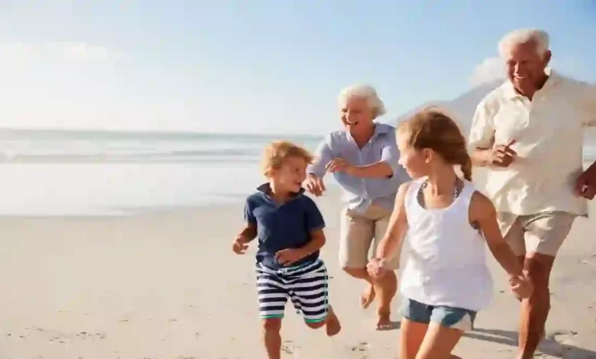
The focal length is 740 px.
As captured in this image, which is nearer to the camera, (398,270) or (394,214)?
(394,214)

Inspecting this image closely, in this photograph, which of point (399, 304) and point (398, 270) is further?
point (398, 270)

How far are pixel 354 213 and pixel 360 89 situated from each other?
0.71 m

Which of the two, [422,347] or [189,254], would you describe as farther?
[189,254]

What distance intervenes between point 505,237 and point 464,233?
1.03m

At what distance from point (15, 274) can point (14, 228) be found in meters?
1.69

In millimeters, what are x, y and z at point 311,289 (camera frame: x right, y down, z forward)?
(62, 510, 3453)

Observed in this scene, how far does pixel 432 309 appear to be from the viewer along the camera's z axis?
2.80 meters

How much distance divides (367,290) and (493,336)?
739 millimetres

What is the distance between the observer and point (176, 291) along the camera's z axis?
4.95 metres

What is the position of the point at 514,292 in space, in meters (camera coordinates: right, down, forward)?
(0.78, 0.40, 2.66)

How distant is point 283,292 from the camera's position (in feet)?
11.3

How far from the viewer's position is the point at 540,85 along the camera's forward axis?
3521 mm

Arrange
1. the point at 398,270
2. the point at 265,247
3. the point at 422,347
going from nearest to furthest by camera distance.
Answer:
the point at 422,347 < the point at 265,247 < the point at 398,270

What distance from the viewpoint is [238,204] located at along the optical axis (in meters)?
8.83

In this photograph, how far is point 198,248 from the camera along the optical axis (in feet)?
21.0

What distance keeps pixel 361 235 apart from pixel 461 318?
5.16 ft

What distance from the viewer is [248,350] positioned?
12.7ft

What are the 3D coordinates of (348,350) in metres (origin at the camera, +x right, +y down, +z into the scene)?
(0.26, 0.88, 3.81)

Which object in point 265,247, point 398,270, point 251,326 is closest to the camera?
point 265,247

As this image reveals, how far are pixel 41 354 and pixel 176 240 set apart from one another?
292 cm

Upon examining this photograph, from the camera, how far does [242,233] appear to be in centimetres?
345

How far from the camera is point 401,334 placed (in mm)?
2932
